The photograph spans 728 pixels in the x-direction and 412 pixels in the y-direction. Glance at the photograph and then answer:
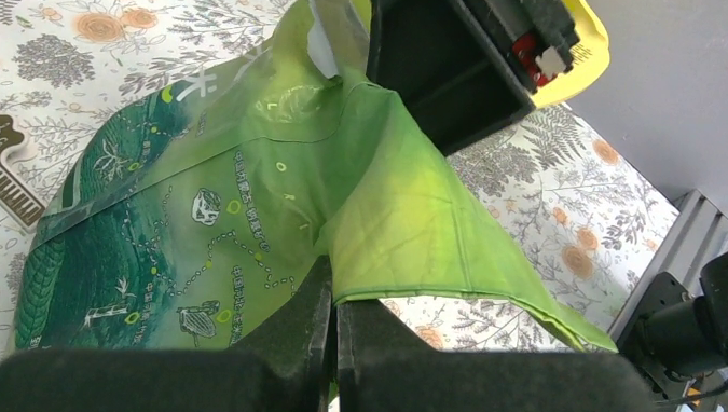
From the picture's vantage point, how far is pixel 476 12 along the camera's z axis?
0.501 ft

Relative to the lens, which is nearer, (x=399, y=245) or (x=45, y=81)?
(x=399, y=245)

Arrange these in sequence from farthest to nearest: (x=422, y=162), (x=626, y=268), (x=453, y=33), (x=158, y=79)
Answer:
(x=626, y=268), (x=158, y=79), (x=453, y=33), (x=422, y=162)

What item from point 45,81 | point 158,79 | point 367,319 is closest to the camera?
point 367,319

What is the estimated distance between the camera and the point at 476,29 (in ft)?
0.50

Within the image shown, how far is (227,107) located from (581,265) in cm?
43.7

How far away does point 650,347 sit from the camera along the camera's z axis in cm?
44.9

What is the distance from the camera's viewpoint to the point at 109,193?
7.81 inches

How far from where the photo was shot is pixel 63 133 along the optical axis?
349mm

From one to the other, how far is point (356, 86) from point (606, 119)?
664 millimetres

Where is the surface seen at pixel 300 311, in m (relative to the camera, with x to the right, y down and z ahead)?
(-0.013, 0.022, 0.096)

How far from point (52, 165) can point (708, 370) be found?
578mm

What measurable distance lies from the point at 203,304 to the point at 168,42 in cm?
36.1

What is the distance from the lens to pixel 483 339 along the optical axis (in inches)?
15.83

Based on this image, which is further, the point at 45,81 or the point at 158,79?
the point at 158,79

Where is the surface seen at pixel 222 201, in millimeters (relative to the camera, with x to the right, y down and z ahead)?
(-52, -2, 169)

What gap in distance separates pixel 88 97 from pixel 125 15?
114 mm

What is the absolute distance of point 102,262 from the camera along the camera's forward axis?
188mm

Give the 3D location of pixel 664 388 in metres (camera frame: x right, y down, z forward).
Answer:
(0.278, 0.169, 0.437)

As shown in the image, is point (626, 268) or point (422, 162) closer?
point (422, 162)

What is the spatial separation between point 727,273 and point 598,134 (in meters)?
0.31

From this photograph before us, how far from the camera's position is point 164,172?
18.3 centimetres

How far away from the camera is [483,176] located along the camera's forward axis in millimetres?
517
